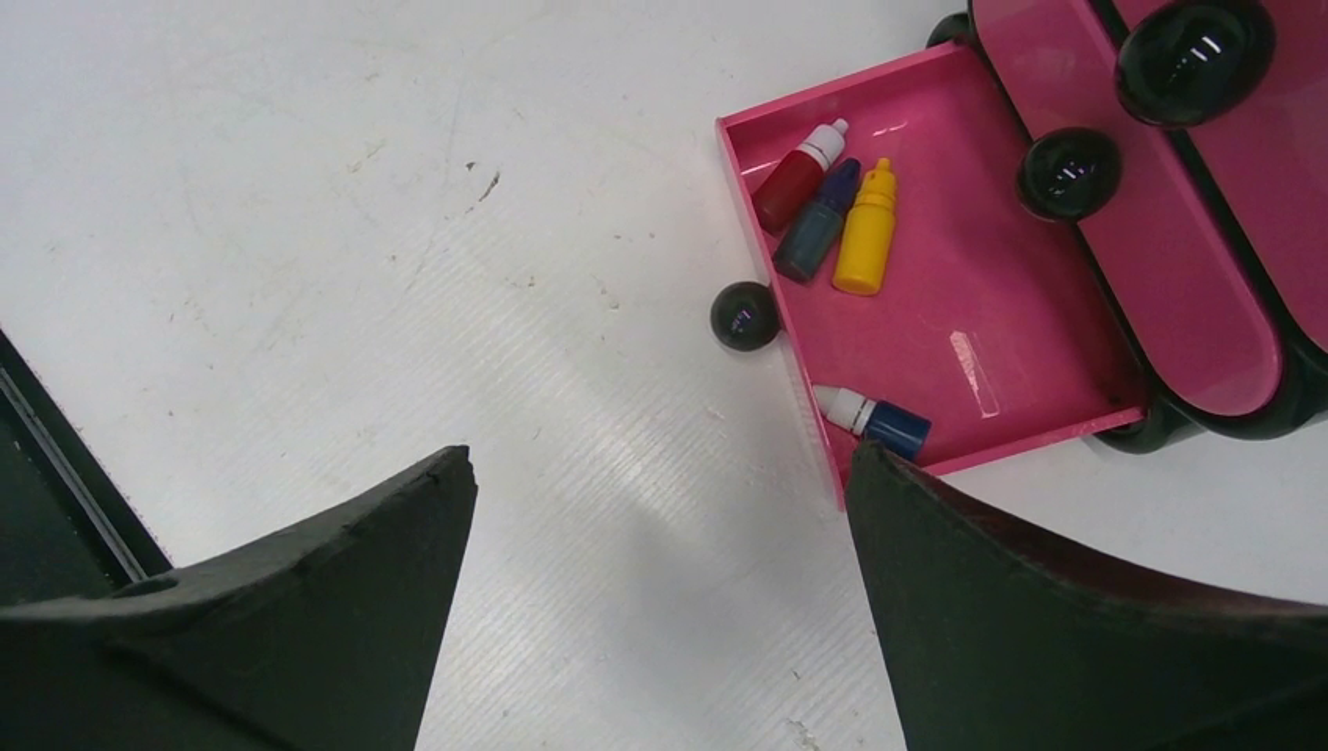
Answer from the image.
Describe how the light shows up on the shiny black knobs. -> as small bright reflections
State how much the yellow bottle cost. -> The photo can't show what the yellow bottle cost.
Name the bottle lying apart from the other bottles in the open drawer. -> the blue bottle with a white cap
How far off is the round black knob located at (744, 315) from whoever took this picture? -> 28.3 centimeters
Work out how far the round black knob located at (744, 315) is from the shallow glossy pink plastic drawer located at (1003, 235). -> 12.4 centimeters
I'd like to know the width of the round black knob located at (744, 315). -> 2.9 centimeters
